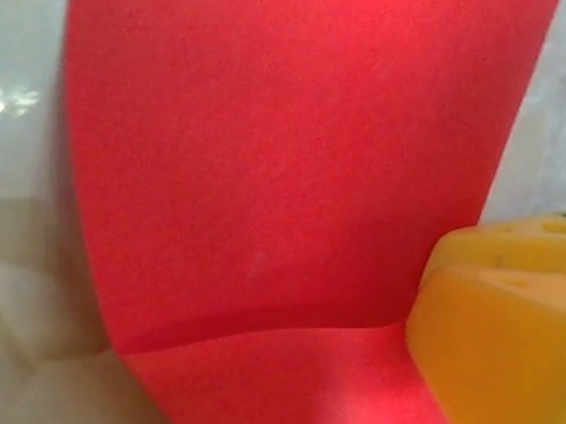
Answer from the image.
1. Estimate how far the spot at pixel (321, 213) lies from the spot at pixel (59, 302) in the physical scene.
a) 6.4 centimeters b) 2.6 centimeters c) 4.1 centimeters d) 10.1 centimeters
c) 4.1 centimeters
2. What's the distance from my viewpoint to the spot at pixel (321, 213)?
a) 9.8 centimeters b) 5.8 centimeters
a) 9.8 centimeters
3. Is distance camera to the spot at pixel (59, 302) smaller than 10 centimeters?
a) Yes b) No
a) Yes
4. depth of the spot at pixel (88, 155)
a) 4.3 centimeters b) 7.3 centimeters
b) 7.3 centimeters
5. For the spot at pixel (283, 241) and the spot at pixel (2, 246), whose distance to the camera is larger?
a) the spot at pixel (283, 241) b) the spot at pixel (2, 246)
a) the spot at pixel (283, 241)
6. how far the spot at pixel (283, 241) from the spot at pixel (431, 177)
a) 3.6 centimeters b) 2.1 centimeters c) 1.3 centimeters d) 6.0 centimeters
a) 3.6 centimeters
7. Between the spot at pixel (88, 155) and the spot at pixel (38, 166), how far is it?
0.6 centimeters
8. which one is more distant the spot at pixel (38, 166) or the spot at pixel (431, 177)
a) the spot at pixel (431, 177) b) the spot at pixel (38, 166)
a) the spot at pixel (431, 177)
